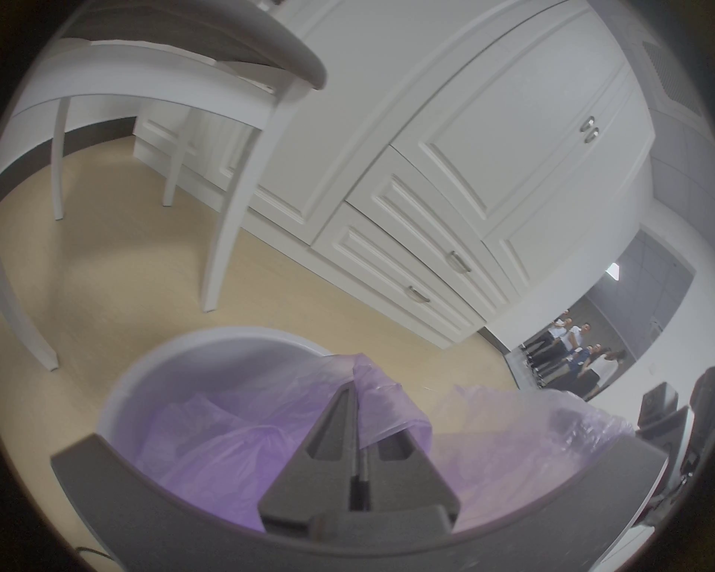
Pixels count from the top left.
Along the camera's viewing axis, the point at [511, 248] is 0.548 m out.
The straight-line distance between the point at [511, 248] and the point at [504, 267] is 0.078 m.
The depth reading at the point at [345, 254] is 0.593 m.
